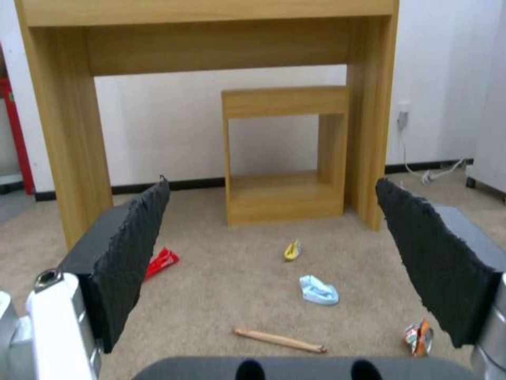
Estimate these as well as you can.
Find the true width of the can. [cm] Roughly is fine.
7 centimetres
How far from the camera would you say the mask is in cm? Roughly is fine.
80 centimetres
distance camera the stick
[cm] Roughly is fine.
68 centimetres
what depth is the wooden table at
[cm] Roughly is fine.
124 centimetres
